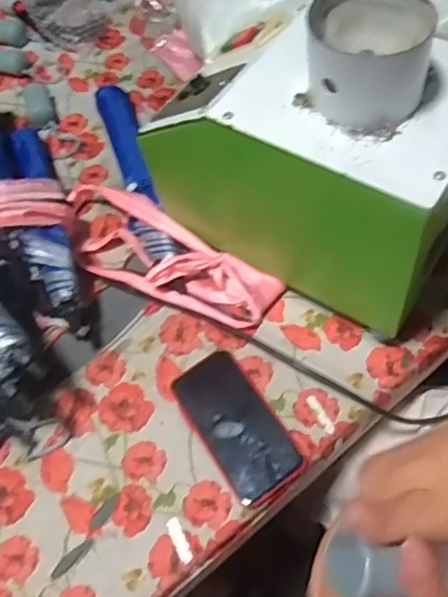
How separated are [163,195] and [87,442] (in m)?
0.261

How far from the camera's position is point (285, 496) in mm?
528

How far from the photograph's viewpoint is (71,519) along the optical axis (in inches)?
20.92

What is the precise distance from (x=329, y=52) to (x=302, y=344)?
0.306 metres

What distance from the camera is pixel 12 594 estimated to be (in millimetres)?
509

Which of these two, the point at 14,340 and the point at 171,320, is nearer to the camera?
the point at 14,340

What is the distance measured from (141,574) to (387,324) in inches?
12.35

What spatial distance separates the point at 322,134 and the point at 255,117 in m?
0.055

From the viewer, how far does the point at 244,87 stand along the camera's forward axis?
44.5cm

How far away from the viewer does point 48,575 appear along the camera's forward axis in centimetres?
51.2

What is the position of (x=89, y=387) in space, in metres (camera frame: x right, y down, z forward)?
(-0.137, 0.090, 0.591)

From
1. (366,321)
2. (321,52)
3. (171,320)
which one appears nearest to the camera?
(321,52)

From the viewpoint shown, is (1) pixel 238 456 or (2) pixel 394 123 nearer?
(2) pixel 394 123

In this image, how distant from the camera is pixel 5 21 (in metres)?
0.852

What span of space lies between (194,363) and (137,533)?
6.40 inches

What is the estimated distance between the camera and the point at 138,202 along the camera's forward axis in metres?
0.641

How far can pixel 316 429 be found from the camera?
1.774ft

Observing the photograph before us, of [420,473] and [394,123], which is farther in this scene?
[394,123]

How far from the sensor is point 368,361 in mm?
562

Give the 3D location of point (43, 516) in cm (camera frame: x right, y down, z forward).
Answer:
(-16.2, 19.6, 53.6)

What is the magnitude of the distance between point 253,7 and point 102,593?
2.125 feet

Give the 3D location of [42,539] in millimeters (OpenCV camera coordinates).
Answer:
(-160, 213, 527)

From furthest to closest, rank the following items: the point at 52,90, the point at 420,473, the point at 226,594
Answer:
1. the point at 226,594
2. the point at 52,90
3. the point at 420,473
